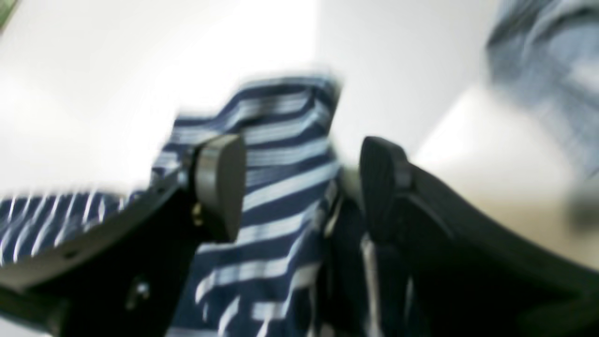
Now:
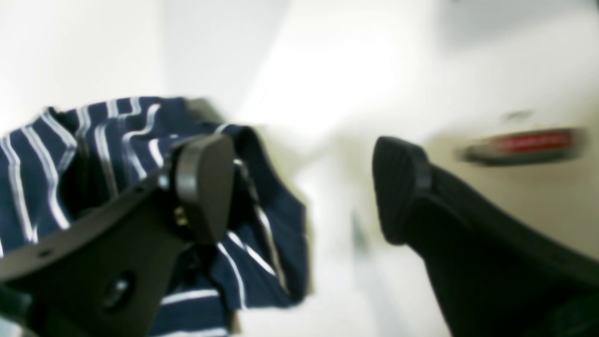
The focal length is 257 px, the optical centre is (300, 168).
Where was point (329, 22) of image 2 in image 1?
[446, 158]
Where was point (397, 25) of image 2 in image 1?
[511, 177]
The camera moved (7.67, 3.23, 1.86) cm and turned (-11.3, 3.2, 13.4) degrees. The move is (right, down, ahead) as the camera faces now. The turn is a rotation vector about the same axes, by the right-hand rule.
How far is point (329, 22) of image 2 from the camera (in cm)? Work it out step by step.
Match in image 1: (446, 158)
Lens distortion: small
Corrected for the turn = (446, 158) rotated by (11.3, -3.2, -13.4) degrees = (421, 75)
Parallax in x = 421 − 329 = 92 px
Pixels from centre = 421 − 300 = 121 px
Depth = (focal length × move right − pixels from centre × move ahead) ÷ parallax = (257 × 7.67 − 121 × 1.86) ÷ 92 = (1971.19 − 225.06) ÷ 92 = 1746.13 ÷ 92 = 19.0 cm
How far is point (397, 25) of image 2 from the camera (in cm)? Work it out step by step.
Match in image 1: (511, 177)
Lens distortion: small
Corrected for the turn = (511, 177) rotated by (11.3, -3.2, -13.4) degrees = (485, 80)
Parallax in x = 485 − 397 = 88 px
Pixels from centre = 485 − 300 = 185 px
Depth = (focal length × move right − pixels from centre × move ahead) ÷ parallax = (257 × 7.67 − 185 × 1.86) ÷ 88 = (1971.19 − 344.1) ÷ 88 = 1627.09 ÷ 88 = 18.5 cm
